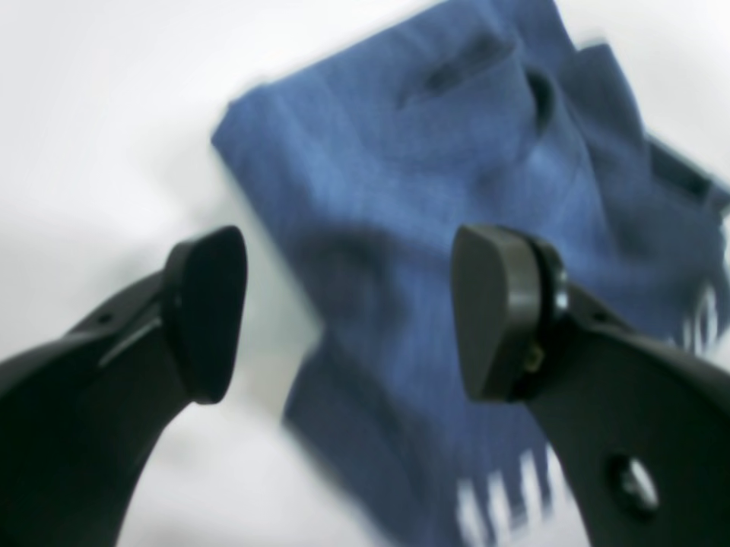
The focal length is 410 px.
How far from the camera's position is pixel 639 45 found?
224 mm

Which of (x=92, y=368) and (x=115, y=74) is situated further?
(x=115, y=74)

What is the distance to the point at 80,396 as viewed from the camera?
0.203ft

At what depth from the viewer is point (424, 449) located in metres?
0.189

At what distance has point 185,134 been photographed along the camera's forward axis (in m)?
0.227

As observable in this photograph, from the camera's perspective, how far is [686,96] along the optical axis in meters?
0.217

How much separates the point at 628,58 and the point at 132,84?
10.80 inches

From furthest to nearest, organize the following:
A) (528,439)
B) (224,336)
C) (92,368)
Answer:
(528,439) → (224,336) → (92,368)

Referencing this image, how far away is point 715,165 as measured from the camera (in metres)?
0.210

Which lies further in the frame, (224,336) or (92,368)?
(224,336)

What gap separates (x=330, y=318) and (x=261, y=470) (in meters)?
0.078

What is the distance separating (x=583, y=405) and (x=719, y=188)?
20.1 centimetres

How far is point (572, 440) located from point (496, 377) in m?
0.017

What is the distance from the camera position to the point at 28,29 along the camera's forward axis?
0.246m

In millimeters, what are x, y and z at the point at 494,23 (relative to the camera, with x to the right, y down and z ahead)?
(71, -136, 227)

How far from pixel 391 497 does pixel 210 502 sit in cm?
8.5

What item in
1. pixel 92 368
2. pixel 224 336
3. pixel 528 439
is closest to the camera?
pixel 92 368

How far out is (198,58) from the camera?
0.770 feet

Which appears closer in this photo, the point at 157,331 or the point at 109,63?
the point at 157,331

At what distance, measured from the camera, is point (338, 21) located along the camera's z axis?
0.766ft

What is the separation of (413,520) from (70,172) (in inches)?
10.00

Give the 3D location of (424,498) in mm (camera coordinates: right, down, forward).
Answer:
(27, 103, 188)

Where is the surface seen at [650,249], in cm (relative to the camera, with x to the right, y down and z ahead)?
(14.0, -1.2, 20.4)
